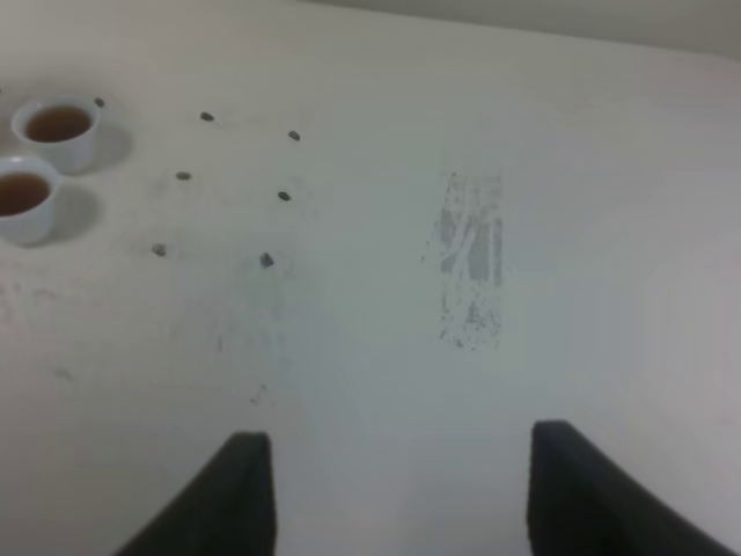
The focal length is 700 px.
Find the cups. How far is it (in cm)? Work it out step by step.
Pixel: (57, 125)
Endpoints: (56, 97), (56, 167)
Span in the image = 167 - 97 = 70 px
Physical span ≈ 5.1 cm
Depth = focal length × physical span / span in the image = 700 × 5.1 / 70 = 51.0 cm
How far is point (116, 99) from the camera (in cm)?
56.9
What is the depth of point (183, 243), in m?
0.478
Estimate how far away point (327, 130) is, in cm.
57.0
